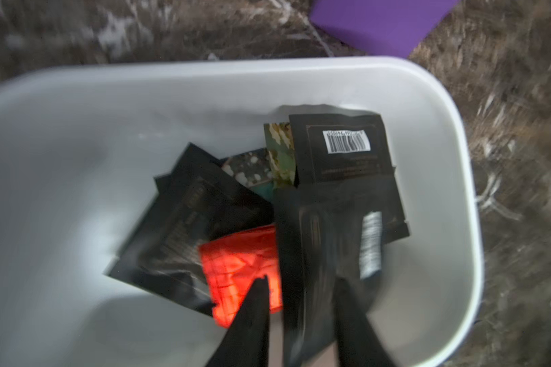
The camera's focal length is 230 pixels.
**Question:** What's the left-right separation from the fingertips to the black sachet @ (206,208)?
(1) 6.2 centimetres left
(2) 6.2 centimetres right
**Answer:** (1)

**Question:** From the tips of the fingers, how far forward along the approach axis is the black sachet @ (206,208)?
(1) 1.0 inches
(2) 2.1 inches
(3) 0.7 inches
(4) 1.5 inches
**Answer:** (2)

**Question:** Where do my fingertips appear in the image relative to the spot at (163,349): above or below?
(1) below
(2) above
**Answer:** (2)

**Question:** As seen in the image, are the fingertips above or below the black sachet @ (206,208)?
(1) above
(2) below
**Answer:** (2)

